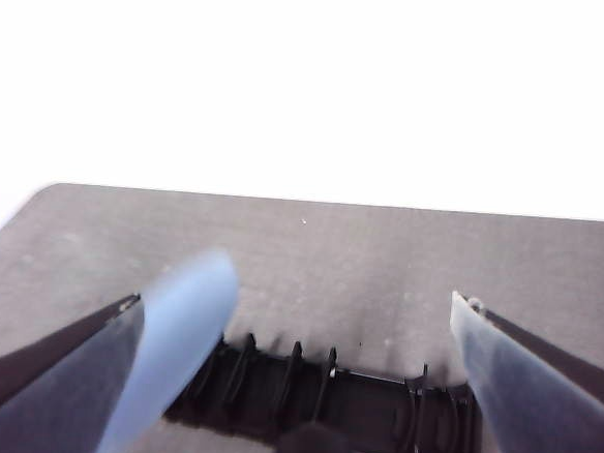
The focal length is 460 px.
Pixel (x=213, y=200): less than 0.4 meters from camera? Reply YES or NO.
Answer: NO
How far away from the viewer does pixel (x=110, y=434) sit?
Answer: 0.641 meters
Report the depth value at pixel (x=188, y=443).
Answer: 0.618 meters
